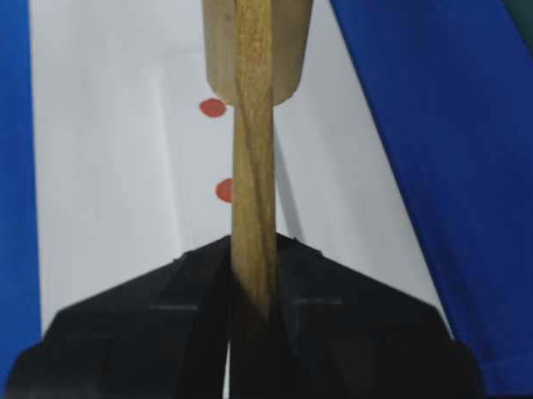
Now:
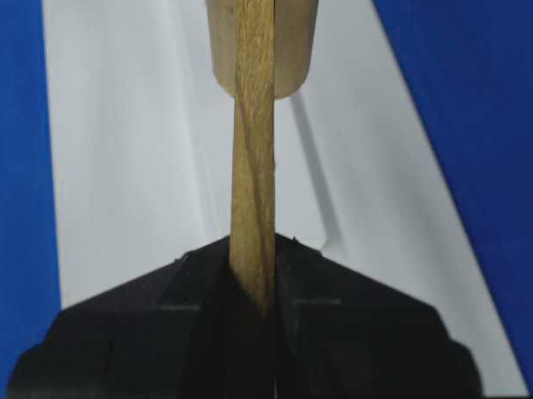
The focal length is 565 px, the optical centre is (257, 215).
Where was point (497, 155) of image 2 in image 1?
[493, 265]
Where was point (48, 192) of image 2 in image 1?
[35, 313]
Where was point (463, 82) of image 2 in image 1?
[458, 185]
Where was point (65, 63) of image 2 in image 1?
[55, 171]
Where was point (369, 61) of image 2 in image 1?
[363, 165]
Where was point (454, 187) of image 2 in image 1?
[450, 301]
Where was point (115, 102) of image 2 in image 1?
[105, 213]
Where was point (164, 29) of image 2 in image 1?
[156, 133]
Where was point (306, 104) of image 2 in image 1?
[300, 214]
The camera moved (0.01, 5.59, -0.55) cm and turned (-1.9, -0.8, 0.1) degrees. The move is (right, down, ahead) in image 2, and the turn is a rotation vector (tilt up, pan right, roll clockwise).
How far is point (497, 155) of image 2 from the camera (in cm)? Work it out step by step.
Same point in image 1: (493, 265)
Lens distortion: small
With the camera's turn undone = (493, 265) rotated by (1.9, 0.8, -0.1) degrees = (502, 246)
Parallax in y = 246 - 155 = 91 px
Pixels from centre = 246 - 215 = 31 px
Depth = (focal length * move down - pixels from centre * move ahead) / parallax = (565 * 5.59 - 31 * (-0.55)) / 91 = (3158.35 - (-17.05)) / 91 = 3175.4 / 91 = 34.9 cm
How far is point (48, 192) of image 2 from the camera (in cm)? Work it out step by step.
Same point in image 1: (35, 313)
Lens distortion: small
With the camera's turn undone = (35, 313) rotated by (1.9, 0.8, -0.1) degrees = (45, 294)
Parallax in y = 294 - 192 = 102 px
Pixels from centre = 294 - 215 = 79 px
Depth = (focal length * move down - pixels from centre * move ahead) / parallax = (565 * 5.59 - 79 * (-0.55)) / 102 = (3158.35 - (-43.45)) / 102 = 3201.8 / 102 = 31.4 cm
